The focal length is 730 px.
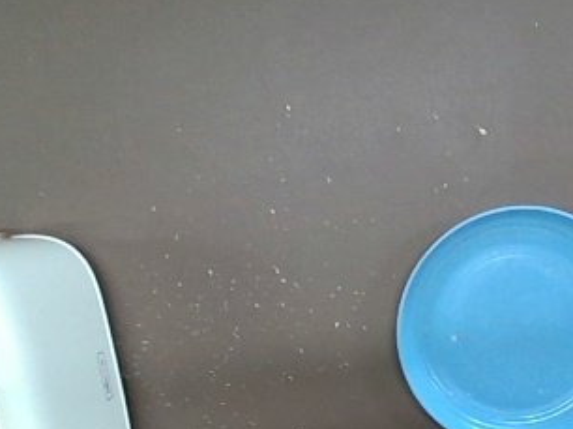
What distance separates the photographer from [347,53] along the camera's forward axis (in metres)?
0.585

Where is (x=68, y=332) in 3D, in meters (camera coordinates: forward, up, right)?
(0.520, -0.083, -0.151)

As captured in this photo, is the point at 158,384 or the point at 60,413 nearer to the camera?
the point at 60,413

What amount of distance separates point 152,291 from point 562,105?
361 millimetres

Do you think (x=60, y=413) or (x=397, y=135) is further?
(x=397, y=135)

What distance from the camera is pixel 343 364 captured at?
0.587 meters

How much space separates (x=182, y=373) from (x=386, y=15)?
330 millimetres

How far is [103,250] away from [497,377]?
1.100 feet

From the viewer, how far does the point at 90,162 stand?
23.86 inches

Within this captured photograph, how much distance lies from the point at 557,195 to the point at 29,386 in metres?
0.410

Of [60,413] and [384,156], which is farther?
[384,156]

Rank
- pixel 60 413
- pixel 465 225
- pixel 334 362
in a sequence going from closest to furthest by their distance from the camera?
1. pixel 60 413
2. pixel 465 225
3. pixel 334 362

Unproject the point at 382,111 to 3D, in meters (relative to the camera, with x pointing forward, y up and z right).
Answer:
(0.583, 0.081, 0.078)

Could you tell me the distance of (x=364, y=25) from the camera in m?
0.584

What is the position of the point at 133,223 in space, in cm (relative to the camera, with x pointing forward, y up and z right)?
(60.3, -0.9, -12.1)

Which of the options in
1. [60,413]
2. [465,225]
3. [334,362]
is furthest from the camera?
[334,362]

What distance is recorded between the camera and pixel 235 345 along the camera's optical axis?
0.596 meters

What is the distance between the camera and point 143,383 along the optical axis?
603 mm

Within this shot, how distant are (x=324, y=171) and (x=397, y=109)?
0.248ft

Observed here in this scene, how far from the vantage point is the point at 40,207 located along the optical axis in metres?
0.610

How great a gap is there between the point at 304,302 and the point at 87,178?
0.653ft

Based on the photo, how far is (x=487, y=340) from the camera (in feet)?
1.867

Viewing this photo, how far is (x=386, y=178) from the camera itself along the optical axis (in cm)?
58.3
